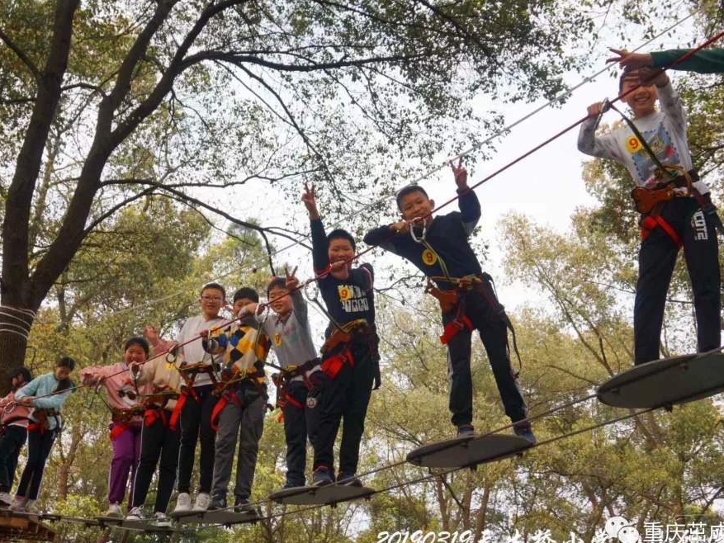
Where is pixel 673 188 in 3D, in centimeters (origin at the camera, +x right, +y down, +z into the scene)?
(155, -41, 366)

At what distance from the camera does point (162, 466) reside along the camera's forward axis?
227 inches

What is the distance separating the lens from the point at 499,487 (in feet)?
78.6

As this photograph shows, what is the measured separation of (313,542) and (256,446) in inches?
732

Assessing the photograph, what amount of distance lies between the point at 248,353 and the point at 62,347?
9.72m

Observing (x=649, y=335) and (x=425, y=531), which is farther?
(x=425, y=531)

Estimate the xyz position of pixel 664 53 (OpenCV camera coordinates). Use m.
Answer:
(1.35, -0.98, 3.31)

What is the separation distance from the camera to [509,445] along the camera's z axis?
12.6ft

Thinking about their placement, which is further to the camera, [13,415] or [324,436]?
[13,415]

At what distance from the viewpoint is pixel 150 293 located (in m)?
13.0

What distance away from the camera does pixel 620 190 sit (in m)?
9.65

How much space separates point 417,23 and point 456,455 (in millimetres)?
6353

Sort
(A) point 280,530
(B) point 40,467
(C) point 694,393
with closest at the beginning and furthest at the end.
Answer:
(C) point 694,393
(B) point 40,467
(A) point 280,530

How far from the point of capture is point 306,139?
10177 mm

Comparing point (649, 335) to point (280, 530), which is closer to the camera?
point (649, 335)

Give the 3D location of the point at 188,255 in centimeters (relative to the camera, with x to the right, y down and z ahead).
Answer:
(-305, -28, 1290)

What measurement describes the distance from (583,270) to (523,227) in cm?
221

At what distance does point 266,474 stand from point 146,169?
350 inches

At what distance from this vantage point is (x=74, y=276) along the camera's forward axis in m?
13.5

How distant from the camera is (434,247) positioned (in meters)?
4.41

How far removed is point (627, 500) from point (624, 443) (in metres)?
1.51

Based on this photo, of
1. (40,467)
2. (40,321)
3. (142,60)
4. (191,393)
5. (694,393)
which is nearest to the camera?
(694,393)

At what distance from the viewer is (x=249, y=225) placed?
9237 mm
